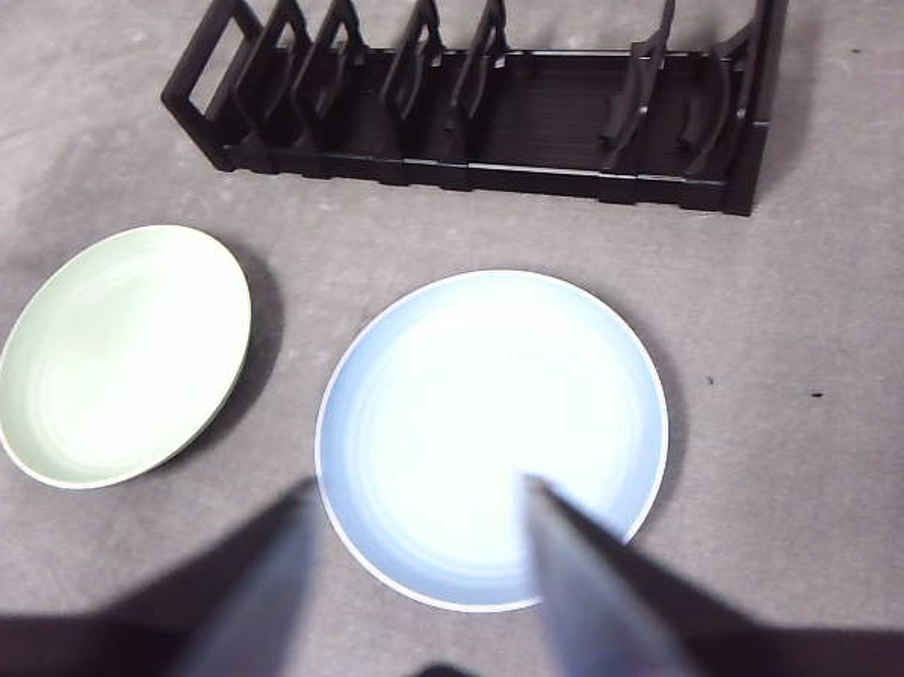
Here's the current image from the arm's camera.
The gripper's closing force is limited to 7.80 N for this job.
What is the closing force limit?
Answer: The closing force is limited to 7.80 N.
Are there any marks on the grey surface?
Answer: Yes, there are a few small dark specks on the right side.
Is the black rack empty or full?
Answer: The black rack is empty.
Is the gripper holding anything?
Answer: It doesn't appear to be holding anything; its jaws are open over the edge of the blue dish.
In gripper-forward terms, how far away is the blue plate located at (492,435) from the tips?
Answer: 246 mm
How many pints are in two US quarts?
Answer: Four pints
